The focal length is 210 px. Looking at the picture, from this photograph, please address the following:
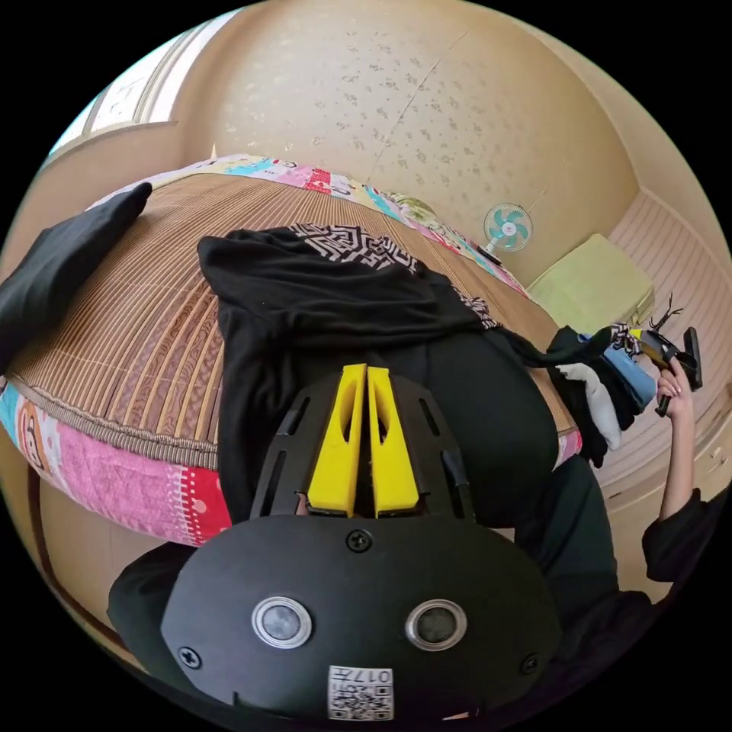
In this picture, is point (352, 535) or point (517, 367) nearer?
point (352, 535)

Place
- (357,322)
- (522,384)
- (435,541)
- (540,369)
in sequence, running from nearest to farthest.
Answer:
(435,541) < (357,322) < (522,384) < (540,369)

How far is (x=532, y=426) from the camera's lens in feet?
0.81

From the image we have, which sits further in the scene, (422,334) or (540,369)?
(540,369)

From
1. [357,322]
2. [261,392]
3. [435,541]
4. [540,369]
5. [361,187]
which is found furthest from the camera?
[361,187]

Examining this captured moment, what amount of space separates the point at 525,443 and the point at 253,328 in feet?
1.07

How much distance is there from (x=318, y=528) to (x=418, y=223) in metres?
1.34

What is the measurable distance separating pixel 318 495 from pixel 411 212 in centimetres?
138.6

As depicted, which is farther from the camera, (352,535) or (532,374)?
(532,374)

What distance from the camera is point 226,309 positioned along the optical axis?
0.512 feet

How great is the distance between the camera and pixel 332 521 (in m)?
0.05

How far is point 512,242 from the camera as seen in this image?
120.1cm

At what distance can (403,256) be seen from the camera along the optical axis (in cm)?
37.7

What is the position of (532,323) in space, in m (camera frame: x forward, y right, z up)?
(0.720, 0.676, 0.209)

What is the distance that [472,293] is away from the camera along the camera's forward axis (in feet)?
1.70

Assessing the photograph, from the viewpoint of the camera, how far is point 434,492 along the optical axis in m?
0.06

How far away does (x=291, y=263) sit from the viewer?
0.22 metres

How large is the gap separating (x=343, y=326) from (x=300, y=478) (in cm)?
15.2

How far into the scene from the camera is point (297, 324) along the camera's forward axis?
0.554 feet

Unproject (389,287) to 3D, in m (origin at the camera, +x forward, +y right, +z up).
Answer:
(0.274, 0.028, 0.117)

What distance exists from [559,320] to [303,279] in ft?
8.06

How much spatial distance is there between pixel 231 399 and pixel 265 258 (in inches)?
6.95

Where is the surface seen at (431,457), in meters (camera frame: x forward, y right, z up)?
(0.075, 0.023, -0.031)
